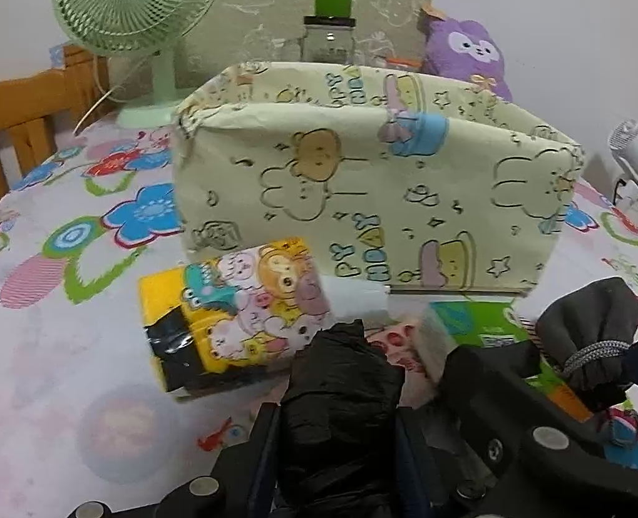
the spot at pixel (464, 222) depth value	0.177 m
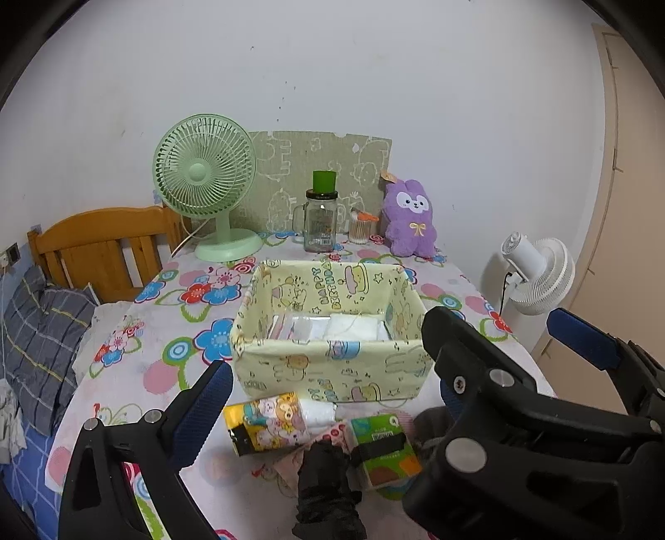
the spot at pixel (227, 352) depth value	0.321 m
